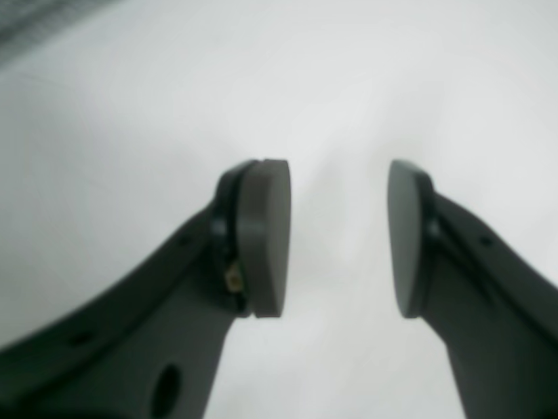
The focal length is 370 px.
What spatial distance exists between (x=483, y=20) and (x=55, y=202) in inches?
13.69

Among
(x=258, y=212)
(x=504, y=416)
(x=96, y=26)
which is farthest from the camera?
(x=96, y=26)

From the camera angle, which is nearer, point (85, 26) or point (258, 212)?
point (258, 212)

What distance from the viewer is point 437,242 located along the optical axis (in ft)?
0.268

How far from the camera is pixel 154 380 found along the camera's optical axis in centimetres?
6.9

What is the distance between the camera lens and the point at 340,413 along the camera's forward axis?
20.8cm

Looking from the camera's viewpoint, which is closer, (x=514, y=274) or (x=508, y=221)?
(x=514, y=274)

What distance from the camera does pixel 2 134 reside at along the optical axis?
0.278 metres

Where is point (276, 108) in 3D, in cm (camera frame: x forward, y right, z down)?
(27.3, -0.1, -7.3)

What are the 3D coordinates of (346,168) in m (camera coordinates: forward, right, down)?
(0.255, 0.048, -0.029)

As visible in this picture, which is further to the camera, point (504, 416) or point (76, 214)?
point (76, 214)

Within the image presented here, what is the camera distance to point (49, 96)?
11.23 inches

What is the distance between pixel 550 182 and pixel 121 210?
295mm

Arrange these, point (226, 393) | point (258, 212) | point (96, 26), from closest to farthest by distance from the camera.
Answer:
point (258, 212) → point (226, 393) → point (96, 26)

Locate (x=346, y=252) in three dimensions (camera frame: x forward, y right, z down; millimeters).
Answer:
(237, 44, 28)

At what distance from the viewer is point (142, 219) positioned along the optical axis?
0.828ft

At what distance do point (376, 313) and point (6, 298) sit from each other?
21.8 centimetres

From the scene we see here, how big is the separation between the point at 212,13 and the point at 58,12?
11.4cm

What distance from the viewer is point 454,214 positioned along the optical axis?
0.084 metres

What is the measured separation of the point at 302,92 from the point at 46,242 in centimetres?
19.3

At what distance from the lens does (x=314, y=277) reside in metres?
0.233

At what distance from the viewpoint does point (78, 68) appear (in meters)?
0.292

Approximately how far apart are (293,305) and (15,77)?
0.834ft
